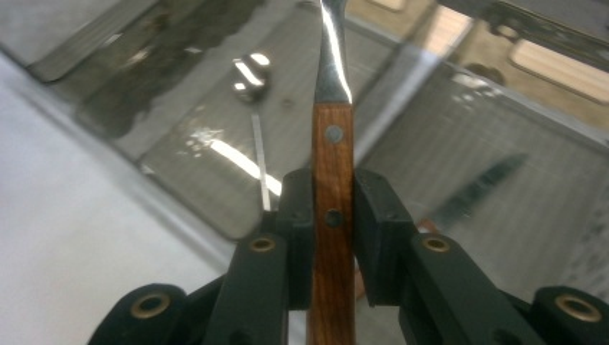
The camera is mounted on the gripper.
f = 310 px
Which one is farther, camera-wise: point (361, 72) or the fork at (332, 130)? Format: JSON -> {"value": "point (361, 72)"}
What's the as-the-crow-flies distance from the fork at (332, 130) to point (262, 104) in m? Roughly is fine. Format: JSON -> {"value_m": 0.22}
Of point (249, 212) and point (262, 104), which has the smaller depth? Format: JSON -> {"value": "point (249, 212)"}
